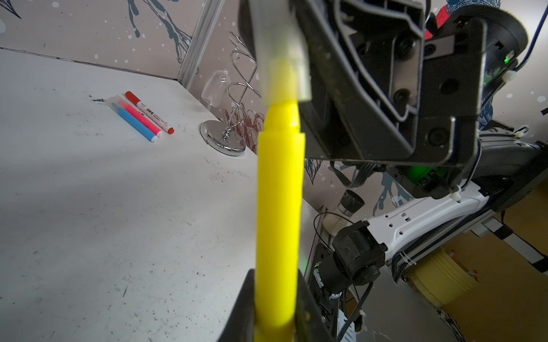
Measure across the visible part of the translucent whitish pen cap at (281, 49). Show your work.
Actual span ≈ 1.4 cm
Opposite edges: (255, 53), (307, 47)
Span in pixels = √((307 − 255)² + (53 − 47)²) = 52 px
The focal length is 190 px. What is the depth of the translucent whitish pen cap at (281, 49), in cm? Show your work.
Depth = focal length × actual span ÷ span in pixels = 190 × 1.4 ÷ 52 = 5.1 cm
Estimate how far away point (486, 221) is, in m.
0.525
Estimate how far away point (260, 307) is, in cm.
6.3
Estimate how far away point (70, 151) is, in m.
0.301
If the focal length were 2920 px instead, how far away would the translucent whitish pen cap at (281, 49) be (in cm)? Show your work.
Depth = focal length × actual span ÷ span in pixels = 2920 × 1.4 ÷ 52 = 78.6 cm
